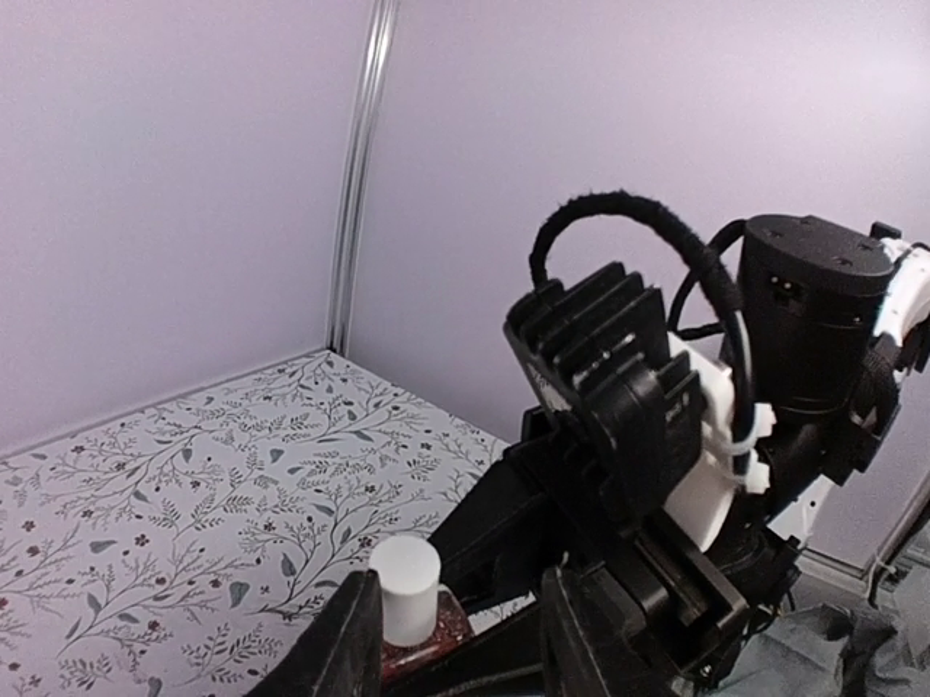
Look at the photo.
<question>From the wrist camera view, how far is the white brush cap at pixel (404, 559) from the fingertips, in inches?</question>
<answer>It measures 0.6 in.</answer>
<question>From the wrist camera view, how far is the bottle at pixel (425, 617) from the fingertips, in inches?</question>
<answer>It measures 0.7 in.</answer>
